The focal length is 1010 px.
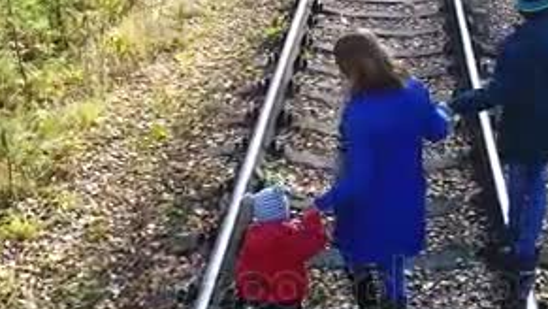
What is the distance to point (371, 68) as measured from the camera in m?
4.25

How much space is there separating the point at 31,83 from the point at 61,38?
1.26 meters

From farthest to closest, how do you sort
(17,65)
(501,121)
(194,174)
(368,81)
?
(17,65) → (194,174) → (501,121) → (368,81)

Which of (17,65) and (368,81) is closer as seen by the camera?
(368,81)

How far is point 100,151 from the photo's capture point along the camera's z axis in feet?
25.5

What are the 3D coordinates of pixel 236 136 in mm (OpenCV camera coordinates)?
(-276, -132, 7529)

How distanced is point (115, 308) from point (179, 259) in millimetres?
498

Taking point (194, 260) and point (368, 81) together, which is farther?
point (194, 260)

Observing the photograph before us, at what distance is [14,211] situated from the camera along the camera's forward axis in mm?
6964

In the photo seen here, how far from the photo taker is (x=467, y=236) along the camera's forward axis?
597 cm

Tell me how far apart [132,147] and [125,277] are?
197 centimetres

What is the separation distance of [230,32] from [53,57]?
1717 mm

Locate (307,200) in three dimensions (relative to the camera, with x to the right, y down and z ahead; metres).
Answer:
(0.22, 0.30, 6.45)

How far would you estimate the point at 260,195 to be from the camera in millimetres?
4575

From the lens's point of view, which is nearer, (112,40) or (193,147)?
(193,147)

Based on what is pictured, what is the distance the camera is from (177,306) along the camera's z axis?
17.9 ft

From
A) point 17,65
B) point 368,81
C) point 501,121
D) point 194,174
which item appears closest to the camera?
point 368,81

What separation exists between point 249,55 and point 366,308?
4734 mm

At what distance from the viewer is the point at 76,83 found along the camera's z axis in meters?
9.07

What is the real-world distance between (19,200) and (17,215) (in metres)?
0.21

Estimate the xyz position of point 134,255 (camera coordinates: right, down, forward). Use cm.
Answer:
(-84, 61, 619)

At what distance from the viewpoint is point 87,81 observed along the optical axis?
9020 millimetres

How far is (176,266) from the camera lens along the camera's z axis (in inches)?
232
